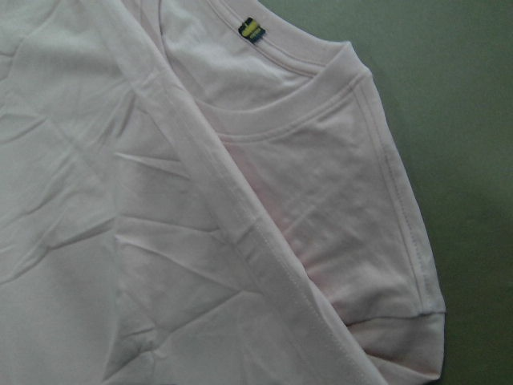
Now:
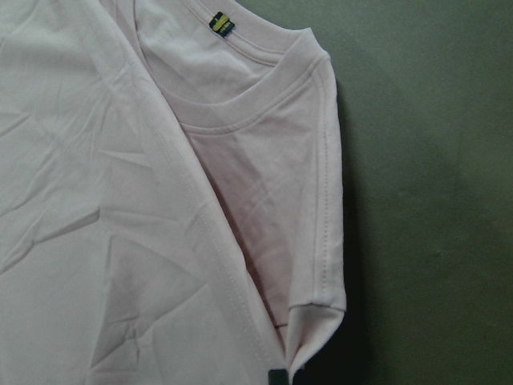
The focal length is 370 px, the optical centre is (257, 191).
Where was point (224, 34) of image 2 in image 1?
[254, 40]
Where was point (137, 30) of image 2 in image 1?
[162, 34]
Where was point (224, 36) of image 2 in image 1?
[253, 42]
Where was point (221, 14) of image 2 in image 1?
[251, 20]
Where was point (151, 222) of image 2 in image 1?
[173, 230]
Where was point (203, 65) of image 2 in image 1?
[231, 71]
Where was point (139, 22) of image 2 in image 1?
[164, 25]
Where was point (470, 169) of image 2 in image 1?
out of view
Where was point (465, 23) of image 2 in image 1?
out of view
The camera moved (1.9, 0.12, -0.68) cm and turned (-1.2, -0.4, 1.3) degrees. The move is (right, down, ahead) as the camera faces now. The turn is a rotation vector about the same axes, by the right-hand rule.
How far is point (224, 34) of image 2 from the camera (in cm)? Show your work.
In image 1: (254, 40)
Lens distortion: small
Without the rotation = (254, 40) rotated by (1.2, 0.4, -1.3) degrees = (253, 31)
Parallax in x = 253 - 224 = 29 px
Pixels from centre = 253 - 257 = -4 px
Depth = (focal length · move right - pixels from centre · move ahead) / parallax = (370 · 1.9 - (-4) · (-0.68)) / 29 = (703 - 2.72) / 29 = 700.28 / 29 = 24.1 cm
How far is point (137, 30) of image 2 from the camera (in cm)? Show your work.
In image 1: (162, 34)
Lens distortion: small
Without the rotation = (162, 34) rotated by (1.2, 0.4, -1.3) degrees = (160, 27)
Parallax in x = 160 - 137 = 23 px
Pixels from centre = 160 - 257 = -97 px
Depth = (focal length · move right - pixels from centre · move ahead) / parallax = (370 · 1.9 - (-97) · (-0.68)) / 23 = (703 - 65.96) / 23 = 637.04 / 23 = 27.7 cm
